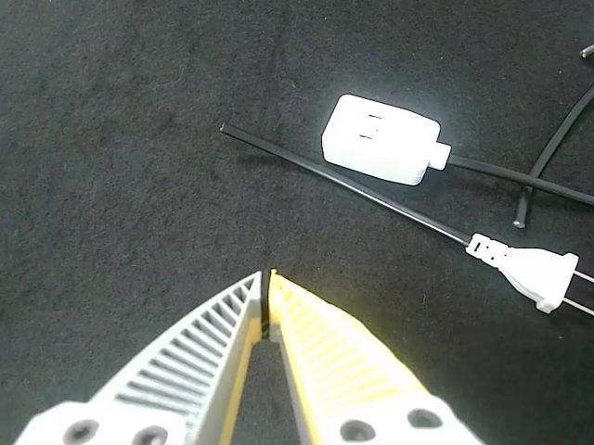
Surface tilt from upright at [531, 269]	78 degrees
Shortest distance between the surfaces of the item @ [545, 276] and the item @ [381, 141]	3.2 cm
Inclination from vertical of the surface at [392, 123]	87 degrees
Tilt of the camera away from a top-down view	23 degrees
